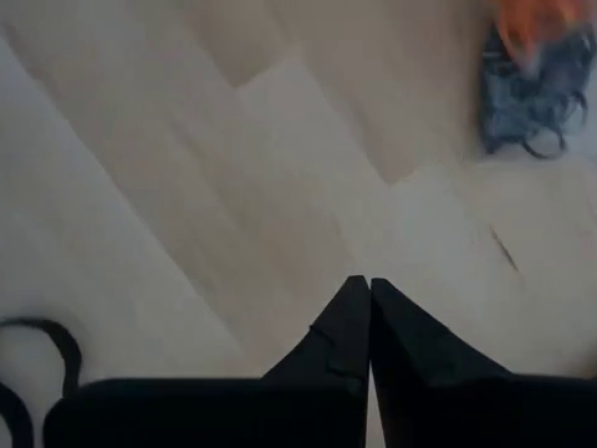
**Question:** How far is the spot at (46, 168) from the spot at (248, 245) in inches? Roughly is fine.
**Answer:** My estimate is 5 inches.

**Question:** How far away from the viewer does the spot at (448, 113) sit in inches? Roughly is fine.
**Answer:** Roughly 10 inches.

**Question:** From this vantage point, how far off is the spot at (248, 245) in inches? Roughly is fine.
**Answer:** I'd estimate 10 inches.

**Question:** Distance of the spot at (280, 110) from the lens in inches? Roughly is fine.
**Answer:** Estimated at 10 inches.

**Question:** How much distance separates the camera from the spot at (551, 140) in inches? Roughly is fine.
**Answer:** I'd estimate 9 inches.

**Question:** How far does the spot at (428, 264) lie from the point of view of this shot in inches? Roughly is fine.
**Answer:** I'd say 10 inches.

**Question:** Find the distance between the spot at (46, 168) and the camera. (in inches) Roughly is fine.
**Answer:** That's 9 inches.

